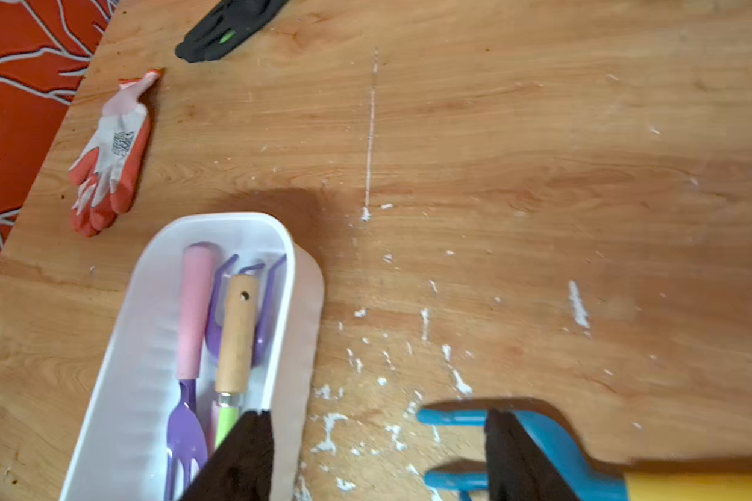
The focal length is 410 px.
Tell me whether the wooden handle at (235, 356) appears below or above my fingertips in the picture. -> above
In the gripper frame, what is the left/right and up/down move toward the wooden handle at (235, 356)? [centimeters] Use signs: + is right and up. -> -11.4, -14.0
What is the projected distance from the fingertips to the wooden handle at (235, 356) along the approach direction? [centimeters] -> 15.9
